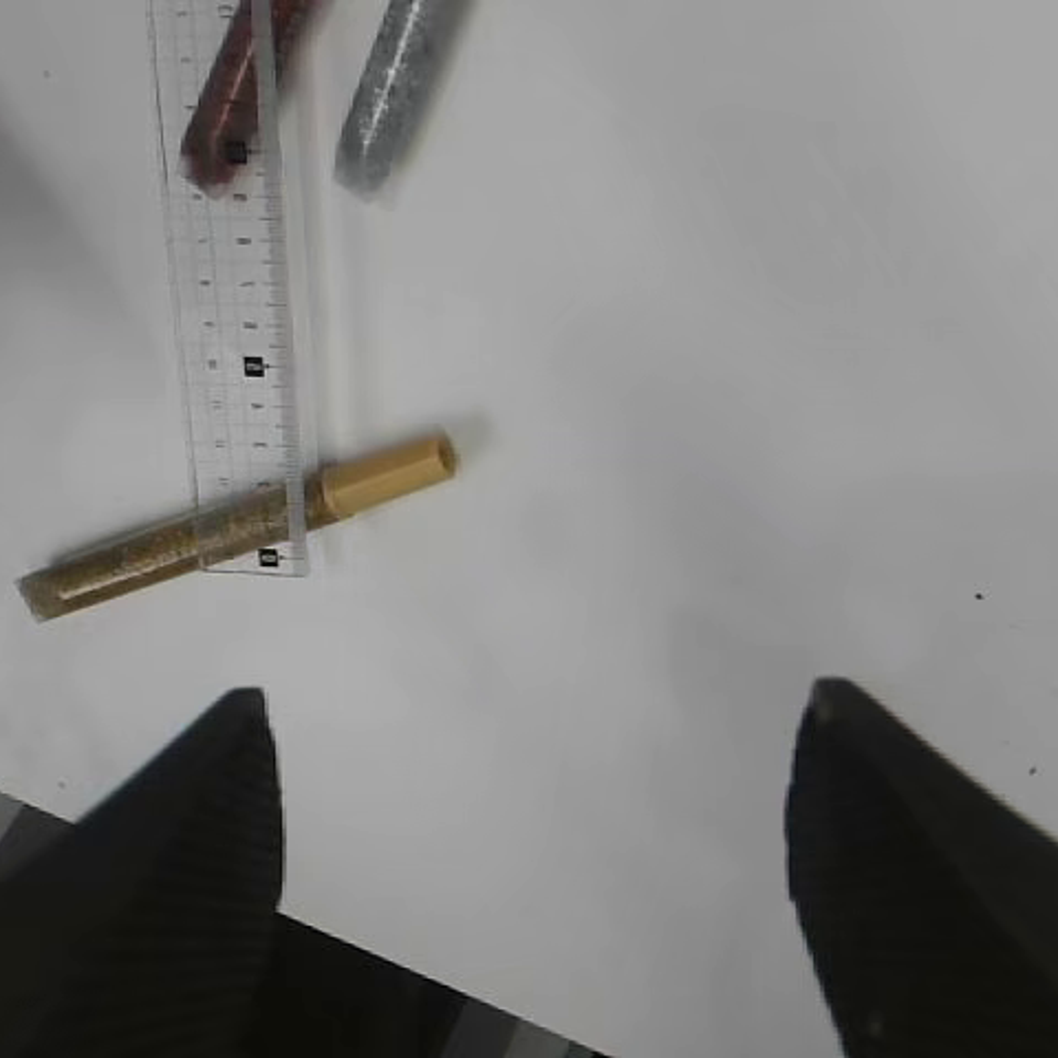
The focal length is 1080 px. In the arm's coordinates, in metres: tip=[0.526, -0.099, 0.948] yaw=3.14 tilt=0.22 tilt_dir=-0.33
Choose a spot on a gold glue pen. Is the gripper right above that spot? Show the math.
Gold glue pen: pixel (236, 527)
Going straight down, the gripper lands at: (647, 372)
Gap right in the picture ≈ -0.104 m
Gap up in the picture ≈ -0.042 m
Picture right, in the arm's axes = (cos(yaw), sin(yaw)) = (cos(3.14), sin(3.14)) = (-1.000, 0.002)
Picture up, in the arm's axes = (-sin(yaw), cos(yaw)) = (-0.002, -1.000)
Move = gap right * picture right + gap up * picture up = -0.104 * (-1.000, 0.002) + (-0.042) * (-0.002, -1.000) = (0.104, 0.042) m
Goal = tip + move = (0.526, -0.099) + (0.104, 0.042) = (0.630, -0.057) m
Distance to move = sqrt(0.104^2 + 0.042^2) = 0.112 m
Lined up (within 0.02 m)? 0.112 >= 0.02, so no
